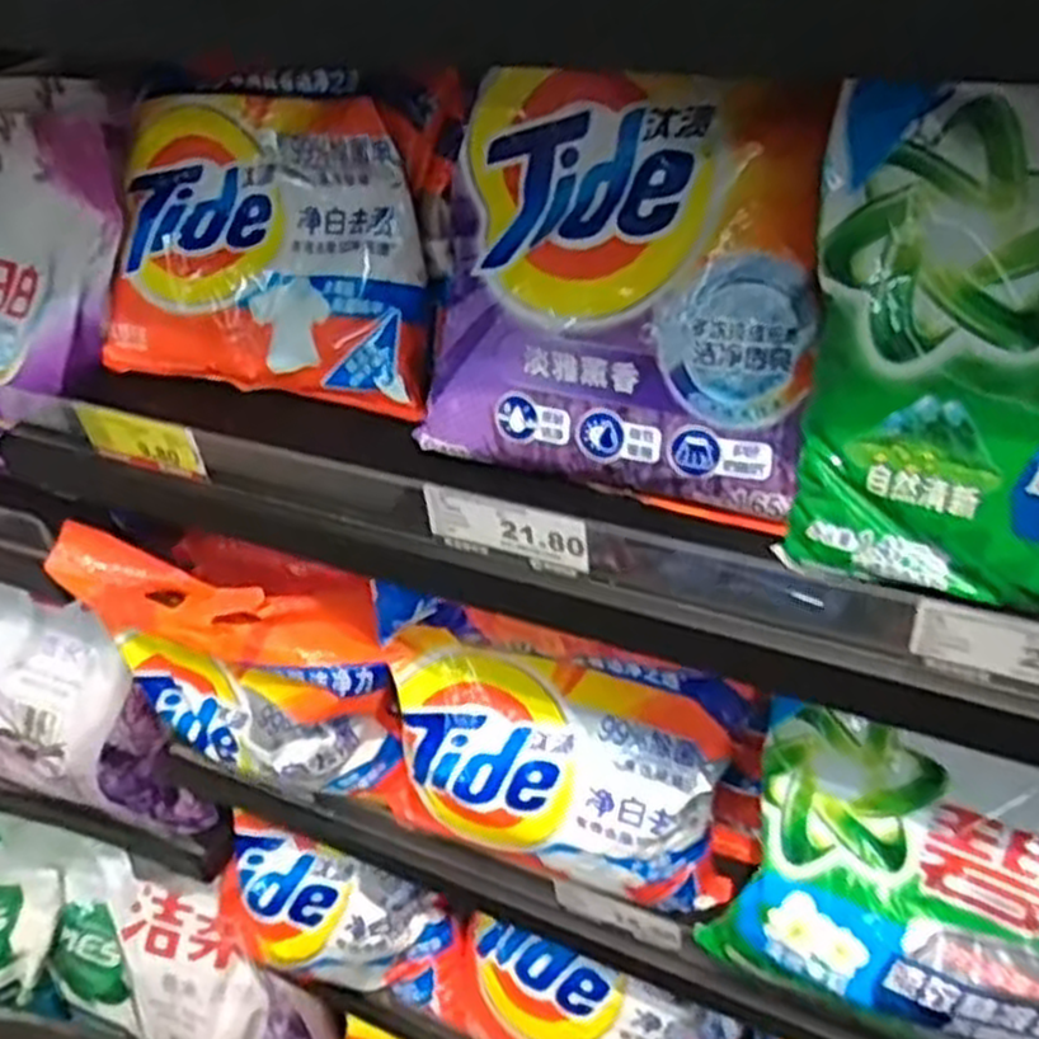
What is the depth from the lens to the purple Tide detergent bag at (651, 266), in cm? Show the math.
Opposite edges: (664, 74), (609, 486)
Real span across the line of sight ≈ 21.3 cm
Span in the image = √((664 − 609)² + (486 − 74)²) = 416 px
Focal length ≈ 1010 px
Distance = focal length × real span ÷ span in the image = 1010 × 21.3 ÷ 416 = 51.7 cm
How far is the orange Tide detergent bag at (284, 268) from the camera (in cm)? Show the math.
Opposite edges: (318, 70), (318, 400)
Real span across the line of sight ≈ 21.9 cm
Span in the image = 400 − 70 = 330 px
Distance = focal length × real span ÷ span in the image = 1010 × 21.9 ÷ 330 = 67.0 cm
